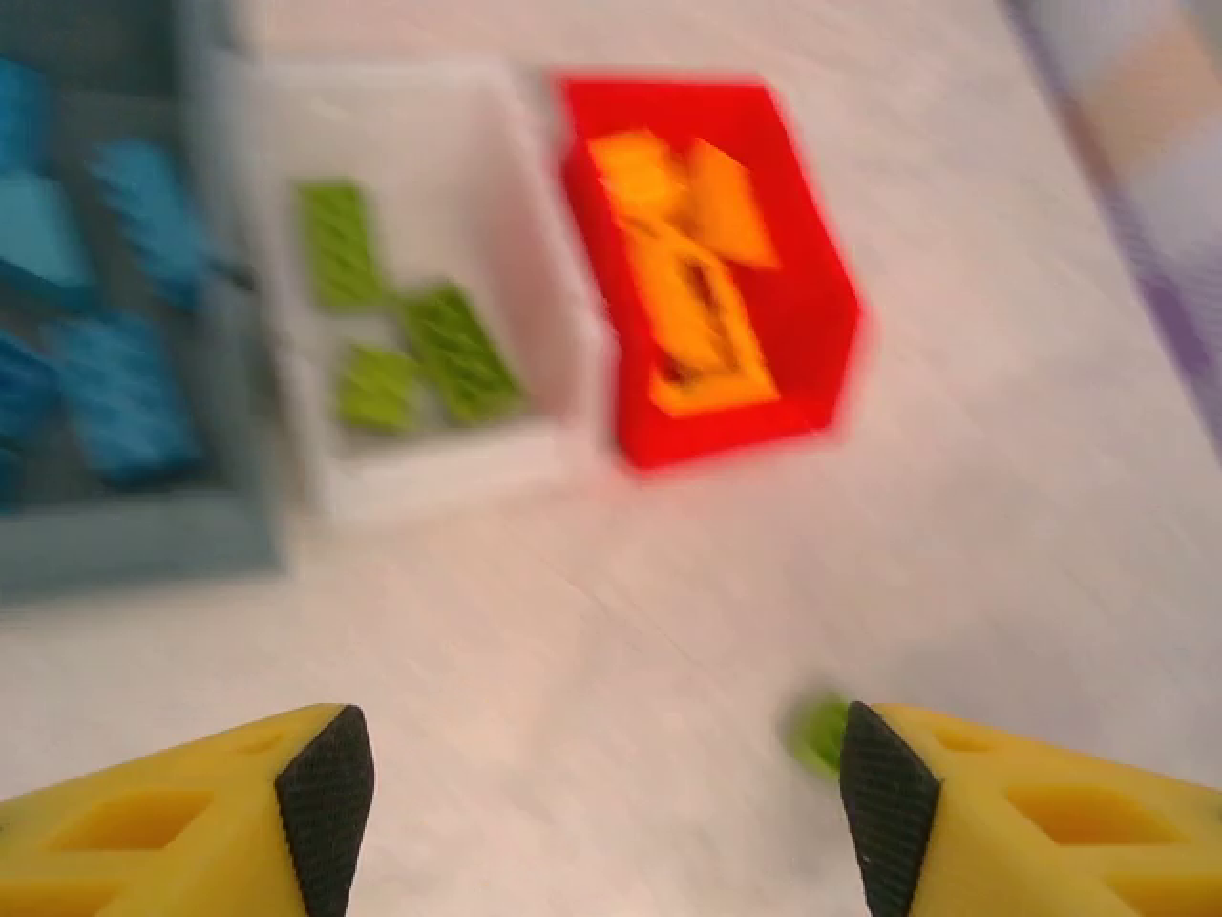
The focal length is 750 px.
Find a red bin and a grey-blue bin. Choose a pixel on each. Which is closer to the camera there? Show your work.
Red bin: at (737, 430), depth ≈ 35.2 cm
Grey-blue bin: at (134, 545), depth ≈ 24.3 cm
Comparison: 24.3 < 35.2
Answer: grey-blue bin
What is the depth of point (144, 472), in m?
0.288
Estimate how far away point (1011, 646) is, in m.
0.416
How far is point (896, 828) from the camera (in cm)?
7.7
